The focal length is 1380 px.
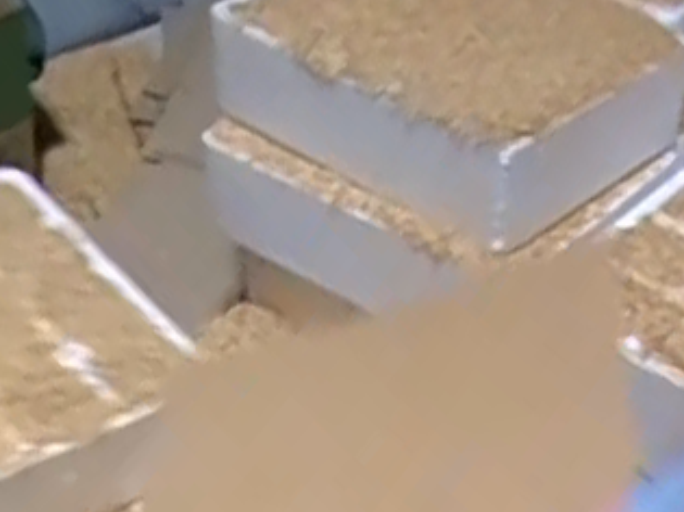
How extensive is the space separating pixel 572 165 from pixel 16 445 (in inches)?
13.26

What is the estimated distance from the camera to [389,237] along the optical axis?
781mm

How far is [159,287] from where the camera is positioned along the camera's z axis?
1060 mm

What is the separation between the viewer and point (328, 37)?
0.798m

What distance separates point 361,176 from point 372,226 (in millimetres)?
31

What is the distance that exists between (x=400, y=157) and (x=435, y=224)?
0.138 feet

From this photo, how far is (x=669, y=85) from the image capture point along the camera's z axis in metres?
0.820

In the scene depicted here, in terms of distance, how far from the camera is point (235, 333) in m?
0.911

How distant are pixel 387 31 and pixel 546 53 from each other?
0.309 ft

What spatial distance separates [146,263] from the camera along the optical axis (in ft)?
3.555

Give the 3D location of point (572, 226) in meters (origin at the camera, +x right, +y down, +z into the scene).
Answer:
(0.130, -0.017, 0.775)

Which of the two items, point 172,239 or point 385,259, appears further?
point 172,239

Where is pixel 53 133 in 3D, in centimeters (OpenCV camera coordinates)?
(-25.2, -10.7, 121.6)

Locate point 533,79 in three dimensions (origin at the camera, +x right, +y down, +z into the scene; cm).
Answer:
(10.6, -9.8, 76.0)

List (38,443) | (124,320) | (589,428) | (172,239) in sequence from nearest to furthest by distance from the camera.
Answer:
(589,428) → (38,443) → (124,320) → (172,239)

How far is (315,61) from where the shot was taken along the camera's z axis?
2.574 feet

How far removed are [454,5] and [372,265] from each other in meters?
0.169

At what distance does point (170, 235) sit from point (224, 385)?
13.83 inches

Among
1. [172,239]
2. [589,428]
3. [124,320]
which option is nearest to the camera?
[589,428]

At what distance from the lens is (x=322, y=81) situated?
783 mm

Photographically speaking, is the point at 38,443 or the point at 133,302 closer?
the point at 38,443

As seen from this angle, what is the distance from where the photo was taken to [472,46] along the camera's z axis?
31.08 inches

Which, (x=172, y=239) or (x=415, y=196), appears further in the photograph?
(x=172, y=239)
